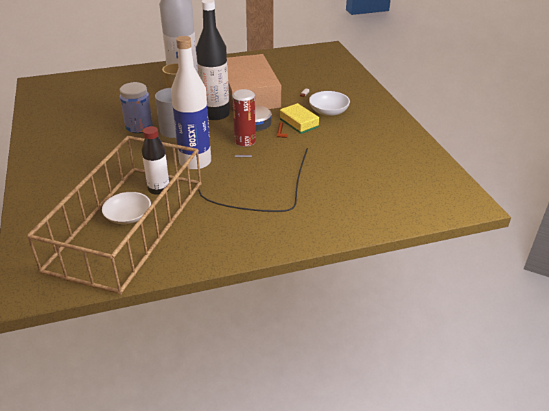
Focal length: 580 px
I'd like to know which is nearer the camera: the can at (244, 118) or point (171, 66).
the can at (244, 118)
In terms of distance to the camera, which is greater: the jar at (136, 107) or point (547, 370)?
point (547, 370)
Please give distance of the jar at (136, 107) from the can at (244, 118). Answer in m. A rough figure will do.
0.3 m
